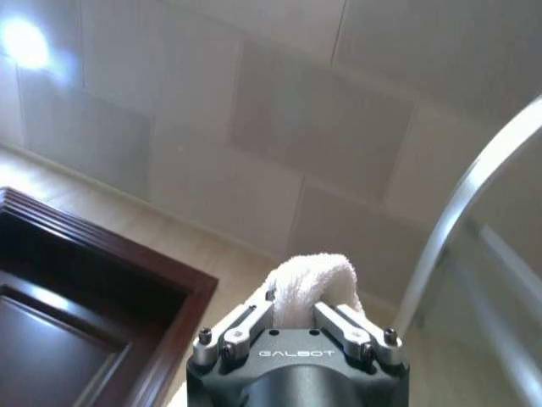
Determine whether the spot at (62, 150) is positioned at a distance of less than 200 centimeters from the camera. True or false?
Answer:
true
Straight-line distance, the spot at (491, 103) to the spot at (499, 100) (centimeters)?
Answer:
1.9 centimeters
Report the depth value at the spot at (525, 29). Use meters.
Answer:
0.762 meters
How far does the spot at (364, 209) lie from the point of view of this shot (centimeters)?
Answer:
99.9 centimeters
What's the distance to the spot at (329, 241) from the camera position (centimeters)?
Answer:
106.5 centimeters
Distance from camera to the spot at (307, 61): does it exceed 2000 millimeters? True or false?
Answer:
false
